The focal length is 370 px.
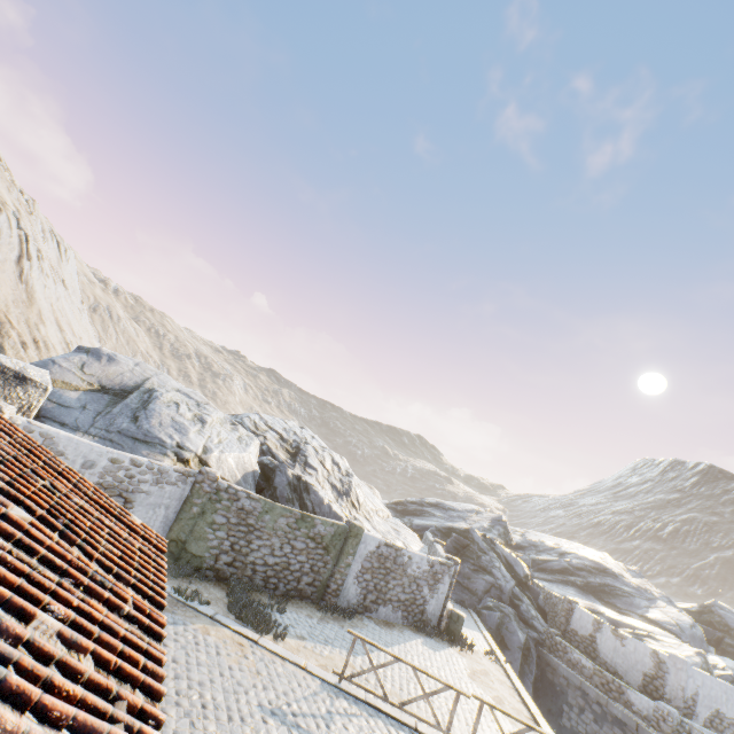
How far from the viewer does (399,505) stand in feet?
125

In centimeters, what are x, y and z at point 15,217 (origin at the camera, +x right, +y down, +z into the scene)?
(-3161, -1346, 3300)

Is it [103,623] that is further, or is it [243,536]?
[243,536]

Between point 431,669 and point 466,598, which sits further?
point 466,598

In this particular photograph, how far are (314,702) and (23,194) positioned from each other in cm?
5899

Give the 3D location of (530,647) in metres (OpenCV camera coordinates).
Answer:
(9.68, 16.61, 21.73)

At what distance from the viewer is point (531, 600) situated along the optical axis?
81.1ft

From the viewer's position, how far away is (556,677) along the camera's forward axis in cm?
2042

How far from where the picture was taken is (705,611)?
33.2m

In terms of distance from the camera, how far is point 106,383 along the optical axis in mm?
15406

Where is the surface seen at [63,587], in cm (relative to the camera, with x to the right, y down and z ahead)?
(-245, 178, 296)

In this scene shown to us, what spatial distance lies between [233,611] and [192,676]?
10.4ft

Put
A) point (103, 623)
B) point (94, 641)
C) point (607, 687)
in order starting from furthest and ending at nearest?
1. point (607, 687)
2. point (103, 623)
3. point (94, 641)

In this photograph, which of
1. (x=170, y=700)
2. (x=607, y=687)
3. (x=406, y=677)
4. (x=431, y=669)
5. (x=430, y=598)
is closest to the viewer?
(x=170, y=700)

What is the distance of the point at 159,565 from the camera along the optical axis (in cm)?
470

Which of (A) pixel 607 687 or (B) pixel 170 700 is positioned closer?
(B) pixel 170 700

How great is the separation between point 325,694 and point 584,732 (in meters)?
17.7

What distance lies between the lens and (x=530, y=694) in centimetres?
1992

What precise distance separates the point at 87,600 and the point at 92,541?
969 millimetres

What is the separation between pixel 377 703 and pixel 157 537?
26.5 ft

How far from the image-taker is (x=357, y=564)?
1511cm

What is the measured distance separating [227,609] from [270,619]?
4.27 ft

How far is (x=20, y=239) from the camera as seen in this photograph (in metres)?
31.2
